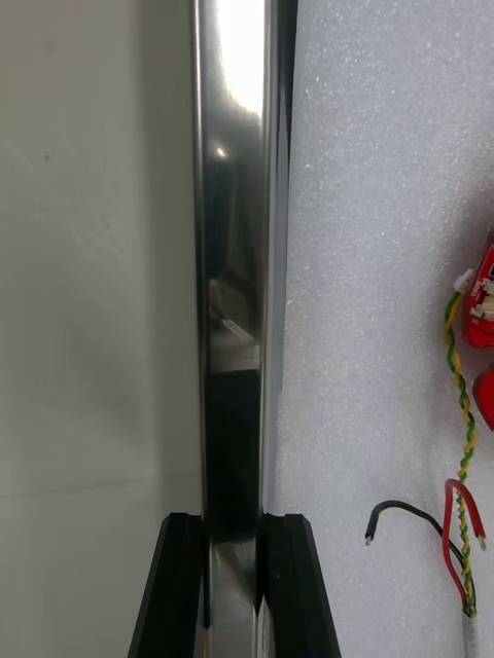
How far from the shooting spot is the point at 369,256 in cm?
9.7

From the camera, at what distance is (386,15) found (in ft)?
0.265

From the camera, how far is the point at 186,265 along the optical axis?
3.74 inches

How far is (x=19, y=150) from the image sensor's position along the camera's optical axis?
83 millimetres

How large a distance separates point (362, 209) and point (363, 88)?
0.081ft

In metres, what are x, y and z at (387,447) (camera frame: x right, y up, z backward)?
(0.043, -0.034, -0.117)

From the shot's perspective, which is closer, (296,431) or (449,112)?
(449,112)

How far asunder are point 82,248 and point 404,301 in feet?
0.258

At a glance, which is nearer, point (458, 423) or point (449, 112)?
point (449, 112)

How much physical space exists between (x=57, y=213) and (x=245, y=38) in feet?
0.171

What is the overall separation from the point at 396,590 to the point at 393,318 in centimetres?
10.0

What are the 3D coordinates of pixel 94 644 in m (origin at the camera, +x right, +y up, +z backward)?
(-0.049, -0.107, -0.136)

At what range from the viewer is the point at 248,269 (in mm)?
71

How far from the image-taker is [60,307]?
0.096 meters

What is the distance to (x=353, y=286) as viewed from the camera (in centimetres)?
9.9

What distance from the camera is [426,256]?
99 mm

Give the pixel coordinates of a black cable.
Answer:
(397,504)
